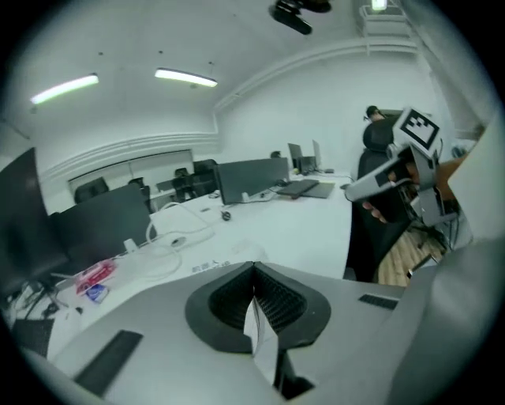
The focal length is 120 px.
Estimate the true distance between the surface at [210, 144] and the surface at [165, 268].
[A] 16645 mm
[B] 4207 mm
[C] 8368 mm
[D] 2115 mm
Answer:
[B]
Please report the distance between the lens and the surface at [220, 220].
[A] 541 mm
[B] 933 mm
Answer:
[A]
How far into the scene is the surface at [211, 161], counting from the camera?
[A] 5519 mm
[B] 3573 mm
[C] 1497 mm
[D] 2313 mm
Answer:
[C]
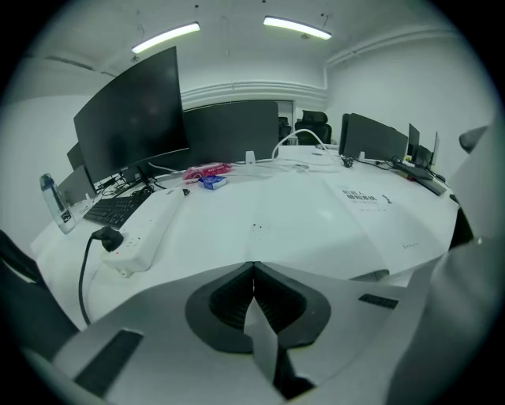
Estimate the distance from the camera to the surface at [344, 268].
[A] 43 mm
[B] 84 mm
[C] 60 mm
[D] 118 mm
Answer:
[D]
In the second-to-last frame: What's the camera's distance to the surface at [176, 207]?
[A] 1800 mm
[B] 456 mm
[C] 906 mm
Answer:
[C]
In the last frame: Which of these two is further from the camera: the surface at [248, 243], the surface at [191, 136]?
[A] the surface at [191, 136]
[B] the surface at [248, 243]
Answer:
[A]
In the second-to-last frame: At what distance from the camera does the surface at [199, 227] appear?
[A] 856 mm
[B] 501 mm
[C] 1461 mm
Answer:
[B]
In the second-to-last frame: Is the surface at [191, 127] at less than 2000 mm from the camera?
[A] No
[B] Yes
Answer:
[A]
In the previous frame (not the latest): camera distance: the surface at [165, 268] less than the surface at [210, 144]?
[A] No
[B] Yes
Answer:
[B]
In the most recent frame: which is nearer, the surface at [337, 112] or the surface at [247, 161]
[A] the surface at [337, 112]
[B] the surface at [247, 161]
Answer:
[B]
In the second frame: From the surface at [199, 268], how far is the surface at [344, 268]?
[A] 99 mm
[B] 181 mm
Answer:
[B]
